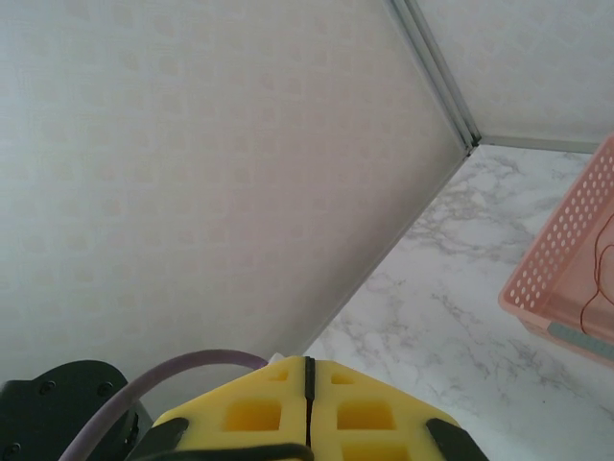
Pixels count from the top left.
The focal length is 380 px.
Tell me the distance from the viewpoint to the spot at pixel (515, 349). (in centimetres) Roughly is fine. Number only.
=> 48
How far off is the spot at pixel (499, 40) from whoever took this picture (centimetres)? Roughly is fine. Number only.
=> 59
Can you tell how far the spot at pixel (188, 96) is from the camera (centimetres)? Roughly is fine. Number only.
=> 55
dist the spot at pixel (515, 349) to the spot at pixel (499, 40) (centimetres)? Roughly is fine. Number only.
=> 47
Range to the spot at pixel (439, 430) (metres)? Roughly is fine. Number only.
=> 0.06
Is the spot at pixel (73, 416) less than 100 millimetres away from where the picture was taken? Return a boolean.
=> False
